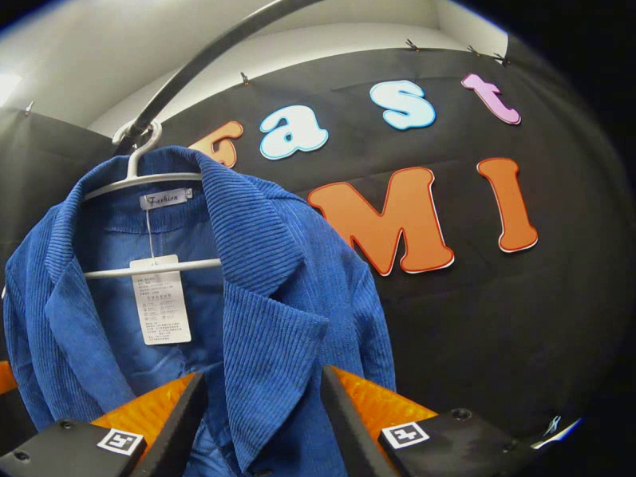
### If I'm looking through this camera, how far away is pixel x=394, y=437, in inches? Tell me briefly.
Roughly 2.5 inches from the viewpoint.

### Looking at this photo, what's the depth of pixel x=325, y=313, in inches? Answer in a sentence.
Pixel x=325, y=313 sits about 8.4 inches away.

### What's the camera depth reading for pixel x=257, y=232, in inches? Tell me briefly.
Maybe 7.8 inches.

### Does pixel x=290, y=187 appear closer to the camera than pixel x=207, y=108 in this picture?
yes

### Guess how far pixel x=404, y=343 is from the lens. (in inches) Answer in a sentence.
The depth is 27.0 inches.

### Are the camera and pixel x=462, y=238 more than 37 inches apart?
no

